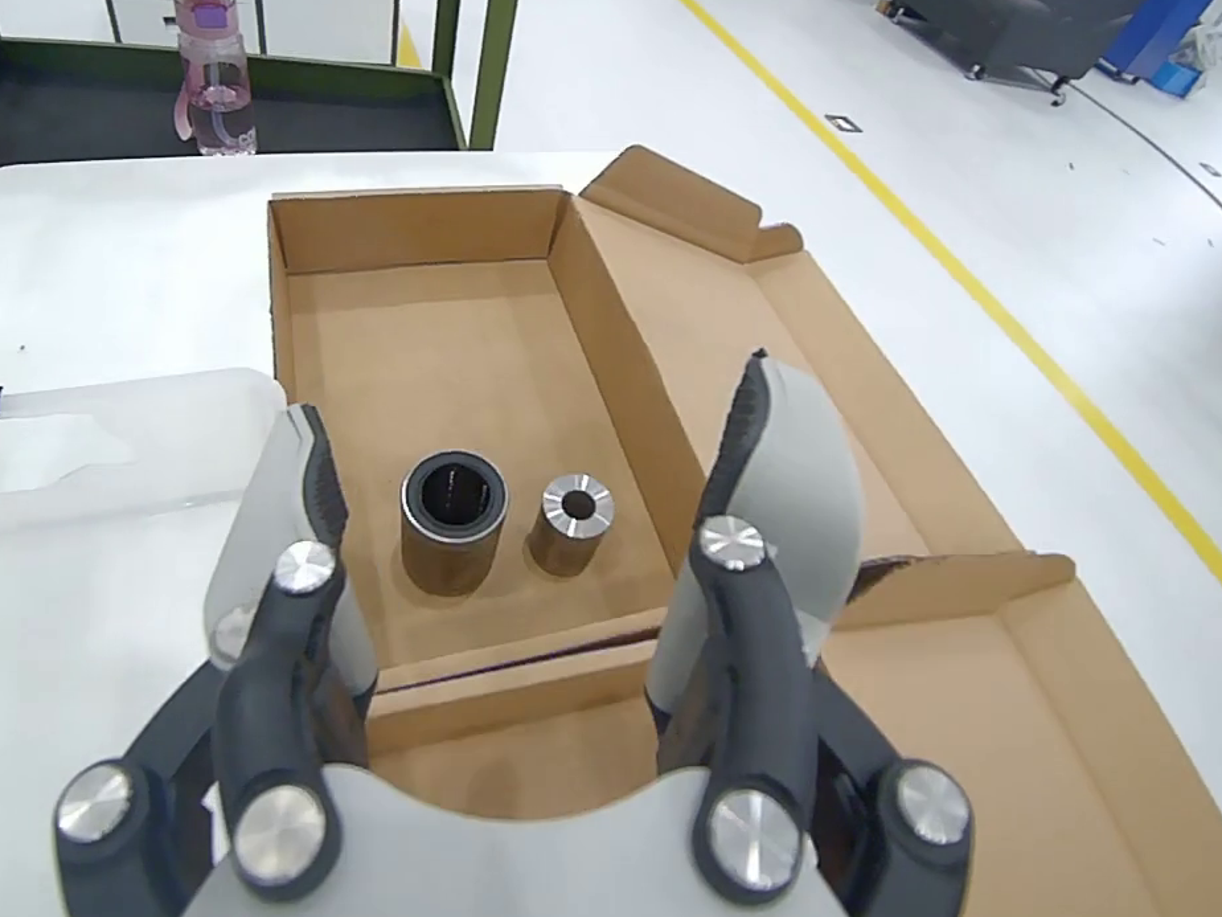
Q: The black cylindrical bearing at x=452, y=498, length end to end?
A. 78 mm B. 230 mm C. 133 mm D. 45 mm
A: A.
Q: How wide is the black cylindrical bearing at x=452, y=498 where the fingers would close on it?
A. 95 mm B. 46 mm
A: B.
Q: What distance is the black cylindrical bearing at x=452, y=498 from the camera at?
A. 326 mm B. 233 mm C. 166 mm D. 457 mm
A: A.
